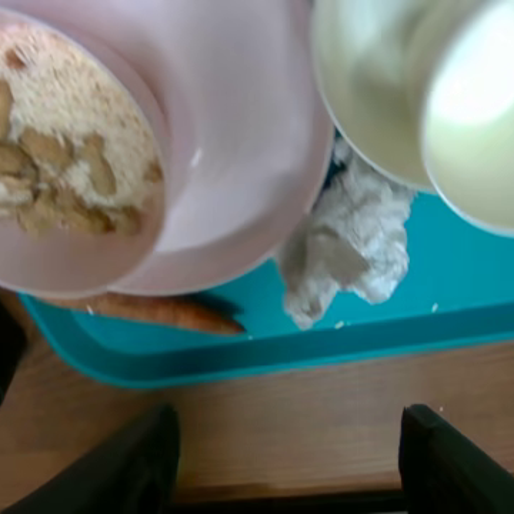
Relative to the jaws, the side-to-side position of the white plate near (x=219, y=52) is 3 cm left.
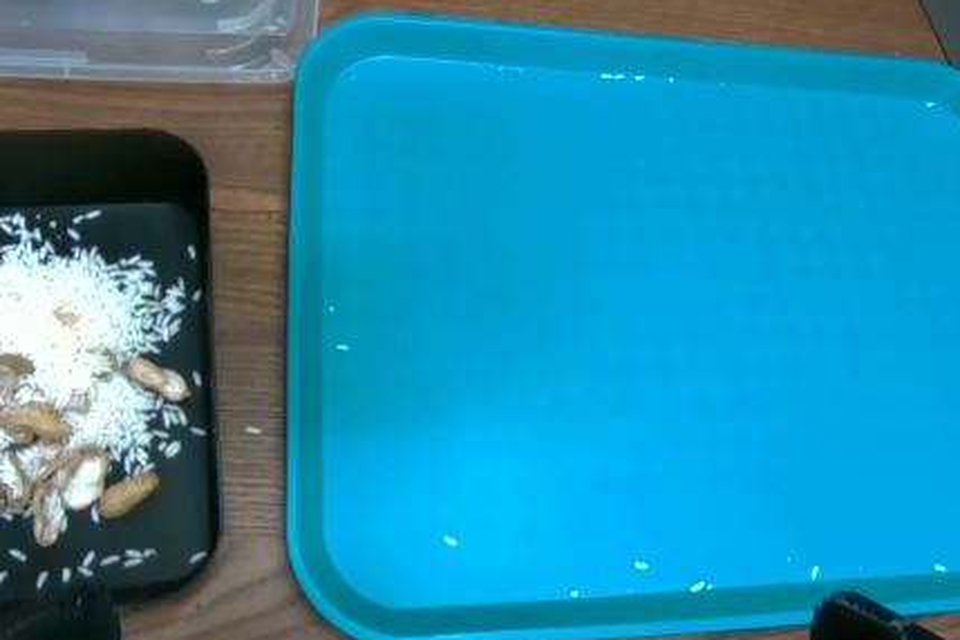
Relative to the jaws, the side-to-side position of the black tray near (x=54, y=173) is 17 cm left.
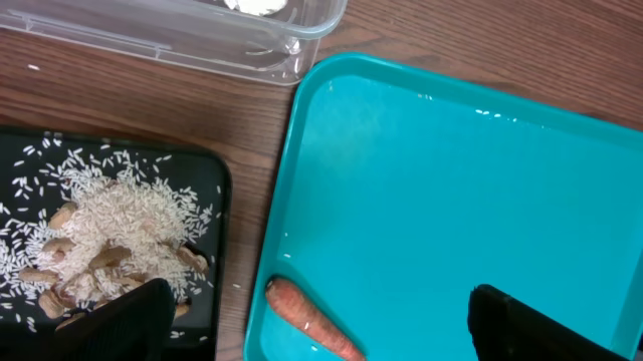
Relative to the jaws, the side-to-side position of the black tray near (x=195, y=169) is 10 cm left.
